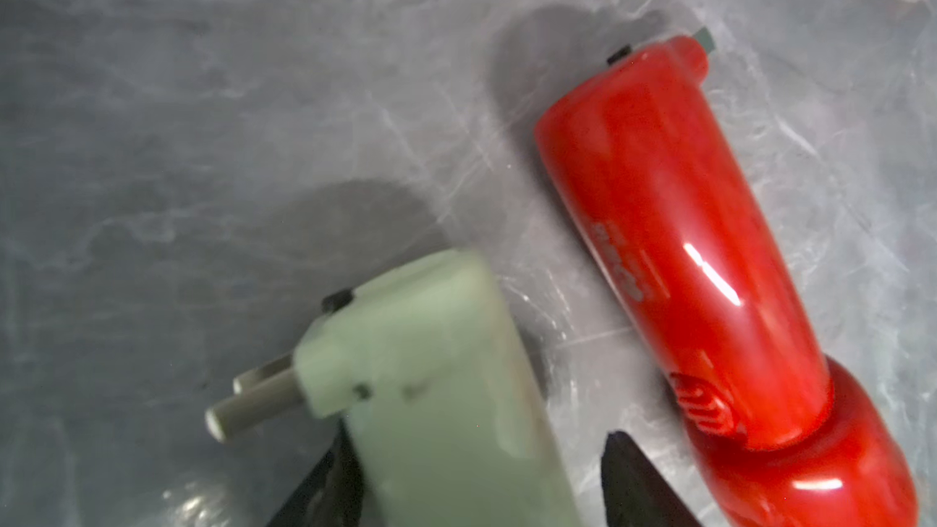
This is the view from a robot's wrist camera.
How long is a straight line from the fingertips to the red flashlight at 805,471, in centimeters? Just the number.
6.8
